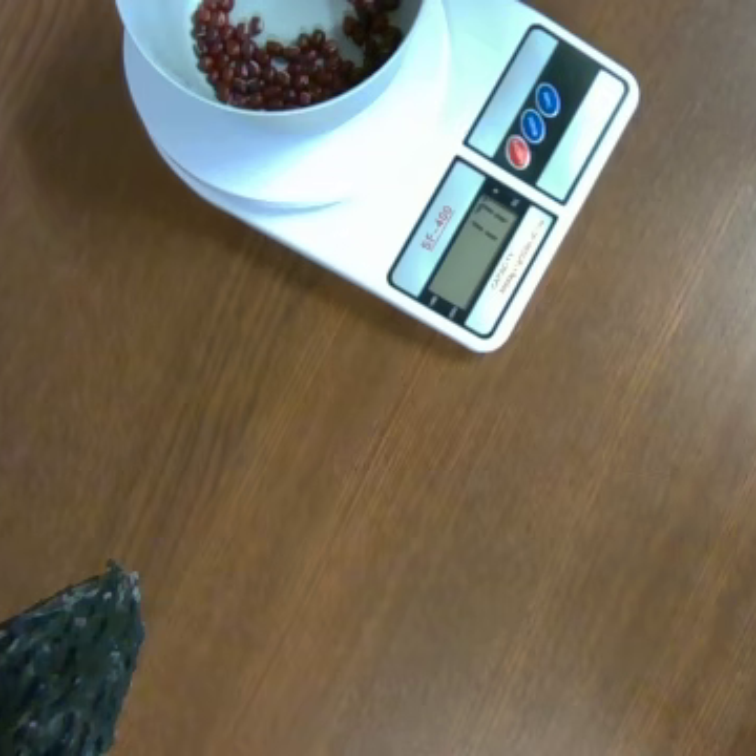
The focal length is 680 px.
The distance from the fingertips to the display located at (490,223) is 0.246 meters.
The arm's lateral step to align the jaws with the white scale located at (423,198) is 0.021 meters left.
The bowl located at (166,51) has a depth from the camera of 0.263 meters.
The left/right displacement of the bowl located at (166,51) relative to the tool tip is 0.117 meters left.
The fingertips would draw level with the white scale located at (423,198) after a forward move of 0.246 meters.
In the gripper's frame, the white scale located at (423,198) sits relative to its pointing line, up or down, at 0.009 meters up.
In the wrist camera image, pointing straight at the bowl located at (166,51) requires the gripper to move up.
